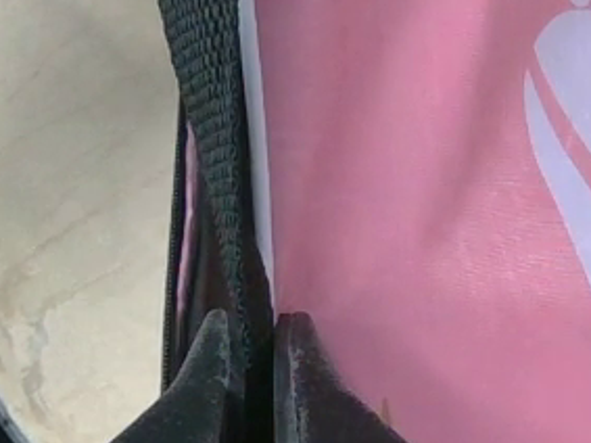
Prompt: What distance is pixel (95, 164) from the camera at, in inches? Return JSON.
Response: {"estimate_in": 14.2}

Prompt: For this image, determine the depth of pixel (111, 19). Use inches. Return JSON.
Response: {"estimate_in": 14.0}

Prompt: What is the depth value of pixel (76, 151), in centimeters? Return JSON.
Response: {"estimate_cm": 36.3}

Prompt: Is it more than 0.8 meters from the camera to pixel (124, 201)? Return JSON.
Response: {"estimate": false}

